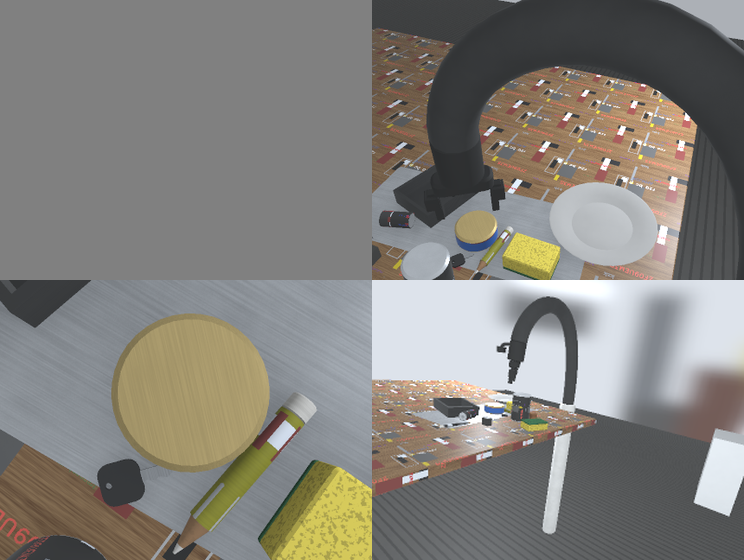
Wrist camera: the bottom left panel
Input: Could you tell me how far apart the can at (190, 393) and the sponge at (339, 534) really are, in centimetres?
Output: 10.7 cm or so.
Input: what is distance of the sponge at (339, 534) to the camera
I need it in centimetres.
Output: Around 21.9 cm.
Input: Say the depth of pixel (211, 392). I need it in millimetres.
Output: Close to 221 mm.
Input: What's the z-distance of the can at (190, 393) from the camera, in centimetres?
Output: It's roughly 22.0 cm from the lens.
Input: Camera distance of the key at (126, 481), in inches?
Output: Around 9.9 in.
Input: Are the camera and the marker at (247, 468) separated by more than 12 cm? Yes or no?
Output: yes
